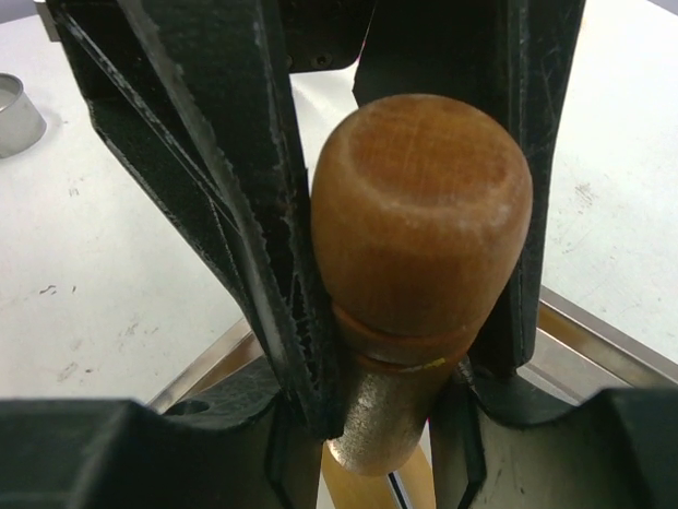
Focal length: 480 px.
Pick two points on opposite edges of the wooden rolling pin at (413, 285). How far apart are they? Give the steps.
Physical span ~ 2.2 cm
Edge pixels: (325, 285), (504, 285)
Apparent span = 504 - 325 = 179 px
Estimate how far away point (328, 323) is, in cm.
6.6
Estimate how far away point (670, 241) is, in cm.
30.2
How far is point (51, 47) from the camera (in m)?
0.445
